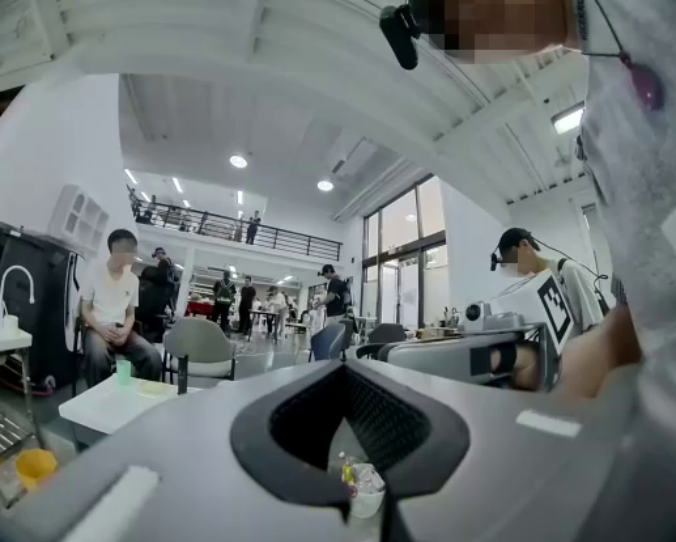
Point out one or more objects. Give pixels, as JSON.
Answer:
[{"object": "table", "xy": [106, 410]}, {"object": "cup", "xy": [123, 375]}]

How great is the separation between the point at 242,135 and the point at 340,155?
3.093m

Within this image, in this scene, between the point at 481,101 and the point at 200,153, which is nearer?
the point at 481,101

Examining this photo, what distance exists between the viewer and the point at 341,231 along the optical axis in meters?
7.921

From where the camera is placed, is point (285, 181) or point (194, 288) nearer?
point (194, 288)

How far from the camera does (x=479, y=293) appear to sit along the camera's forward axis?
2904 millimetres

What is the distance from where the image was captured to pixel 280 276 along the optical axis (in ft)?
24.282

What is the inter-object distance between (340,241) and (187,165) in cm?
630.3

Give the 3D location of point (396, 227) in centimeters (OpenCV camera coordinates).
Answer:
(176.0, -131.3, 565.9)

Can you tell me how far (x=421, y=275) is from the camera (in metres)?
4.596

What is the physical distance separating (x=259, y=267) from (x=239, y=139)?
4343 mm

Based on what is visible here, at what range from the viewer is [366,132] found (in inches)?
58.65

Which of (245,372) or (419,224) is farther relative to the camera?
(419,224)

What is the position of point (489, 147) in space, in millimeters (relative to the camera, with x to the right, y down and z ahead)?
(1644, -1338, 1583)

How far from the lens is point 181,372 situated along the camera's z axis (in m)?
0.649

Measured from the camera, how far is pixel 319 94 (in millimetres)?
1140

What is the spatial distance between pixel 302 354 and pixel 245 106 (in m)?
6.219

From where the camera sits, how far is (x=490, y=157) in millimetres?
1714
